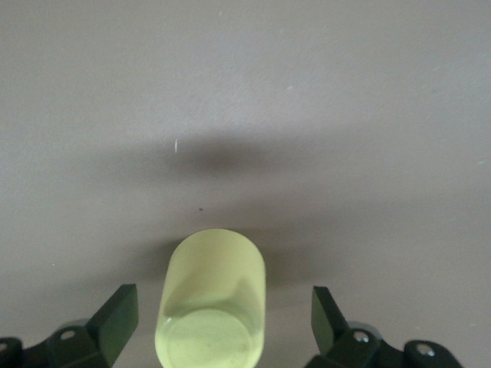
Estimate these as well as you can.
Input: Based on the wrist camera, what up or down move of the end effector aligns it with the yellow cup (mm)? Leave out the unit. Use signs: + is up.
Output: -6
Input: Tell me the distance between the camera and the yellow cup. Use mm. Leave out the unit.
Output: 147
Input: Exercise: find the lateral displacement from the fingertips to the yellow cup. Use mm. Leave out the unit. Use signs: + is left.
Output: +8
